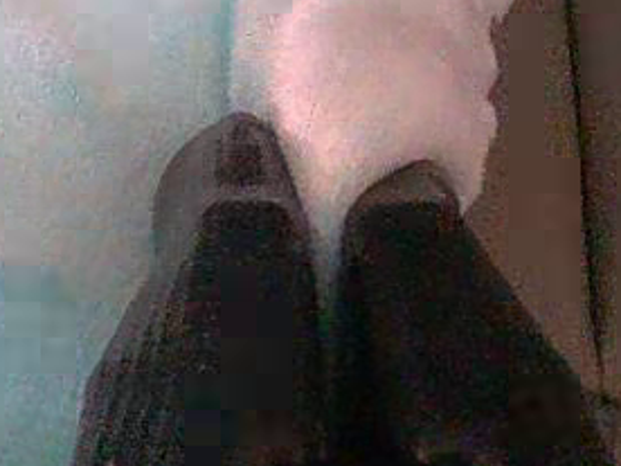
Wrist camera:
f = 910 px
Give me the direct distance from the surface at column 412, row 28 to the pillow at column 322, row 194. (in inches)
Approximately 1.1 in.
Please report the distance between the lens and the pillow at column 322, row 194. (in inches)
Approximately 3.2 in.
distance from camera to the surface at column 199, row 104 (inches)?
Approximately 4.3 in.
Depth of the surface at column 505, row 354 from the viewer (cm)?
Approximately 6.7 cm.
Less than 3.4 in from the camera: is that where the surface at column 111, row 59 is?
No.
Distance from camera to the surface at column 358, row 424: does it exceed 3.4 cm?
Yes.
